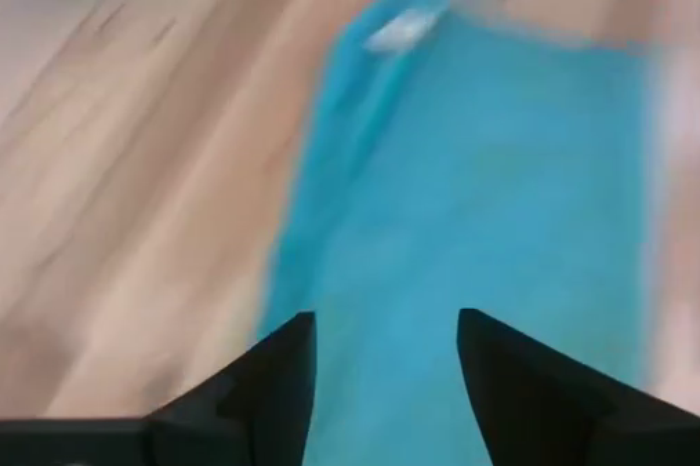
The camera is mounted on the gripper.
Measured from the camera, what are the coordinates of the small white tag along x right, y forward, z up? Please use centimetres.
(3.6, 25.8, 13.0)
